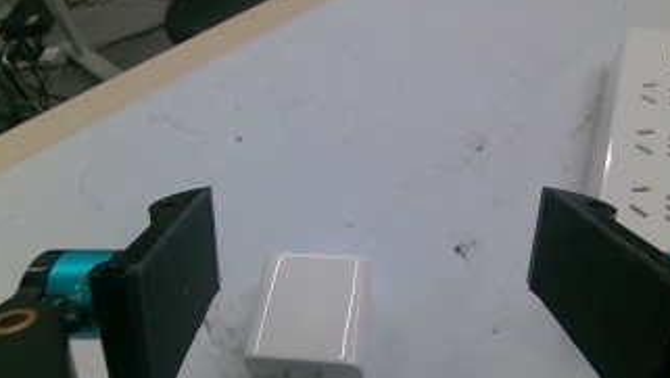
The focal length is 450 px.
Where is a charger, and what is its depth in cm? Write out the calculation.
Position in the image: (309, 316)
Edges: (253, 323), (365, 330)
Apparent size = √((365 - 253)² + (330 - 323)²) = 112 px
Actual size ≈ 4.4 cm
Distance from the camera = focal length · actual size / apparent size = 450 · 4.4 / 112 = 17.7 cm
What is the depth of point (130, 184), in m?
0.275
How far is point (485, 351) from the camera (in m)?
0.193
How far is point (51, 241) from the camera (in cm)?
25.2
